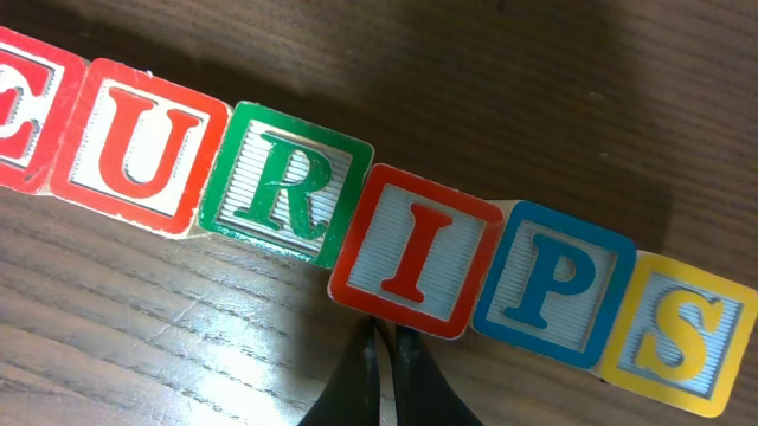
[request] Suppose the robot picks up the red-faced cube at <148, 124>, then the block at <424, 230>. Which way does its hand move between the picks, right or left?
[reply] Right.
[request] Which side of the red-faced cube at <148, 124> needs a block so the block at <424, 230> can't slide sideways into it, left or right, from the camera's view?
[reply] Right.
